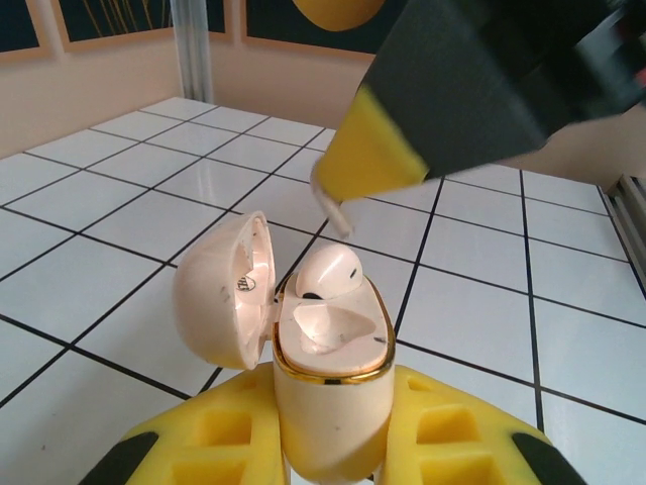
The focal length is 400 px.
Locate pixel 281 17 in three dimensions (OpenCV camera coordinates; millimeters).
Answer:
(-65, -371, 649)

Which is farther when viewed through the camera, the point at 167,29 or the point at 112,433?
the point at 167,29

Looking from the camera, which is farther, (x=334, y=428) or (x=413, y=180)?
(x=413, y=180)

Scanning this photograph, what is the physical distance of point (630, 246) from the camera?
424 millimetres

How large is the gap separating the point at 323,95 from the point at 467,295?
47.5cm

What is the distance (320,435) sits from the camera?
2.54 inches

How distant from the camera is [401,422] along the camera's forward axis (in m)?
0.066

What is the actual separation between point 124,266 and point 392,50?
30.1 cm

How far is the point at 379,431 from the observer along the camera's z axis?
2.61 inches

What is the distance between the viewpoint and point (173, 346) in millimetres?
273

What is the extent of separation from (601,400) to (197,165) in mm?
466

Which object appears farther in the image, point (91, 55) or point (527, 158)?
point (527, 158)

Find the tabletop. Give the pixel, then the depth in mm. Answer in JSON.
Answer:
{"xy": [485, 313], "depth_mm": 321}

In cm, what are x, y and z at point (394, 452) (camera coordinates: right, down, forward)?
(1.1, 3.1, 5.9)

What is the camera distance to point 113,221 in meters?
0.387

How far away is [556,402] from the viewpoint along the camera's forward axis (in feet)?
0.845

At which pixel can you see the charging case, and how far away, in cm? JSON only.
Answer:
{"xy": [333, 409], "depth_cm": 6.2}

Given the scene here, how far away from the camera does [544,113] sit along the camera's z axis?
0.113 meters

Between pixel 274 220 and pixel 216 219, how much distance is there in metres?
0.058
